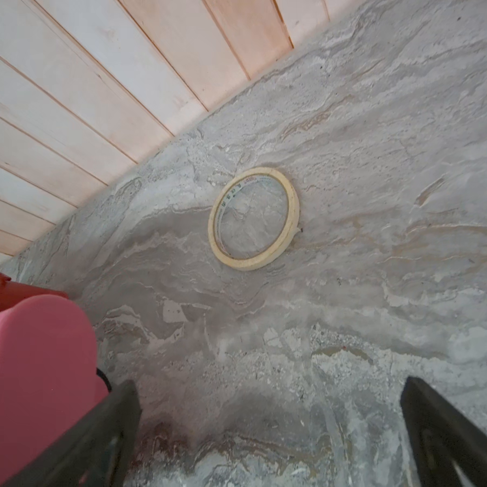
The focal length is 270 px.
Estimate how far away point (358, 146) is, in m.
0.23
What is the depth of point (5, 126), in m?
0.35
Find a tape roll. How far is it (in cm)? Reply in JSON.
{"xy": [255, 175], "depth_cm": 26.4}
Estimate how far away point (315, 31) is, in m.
0.32
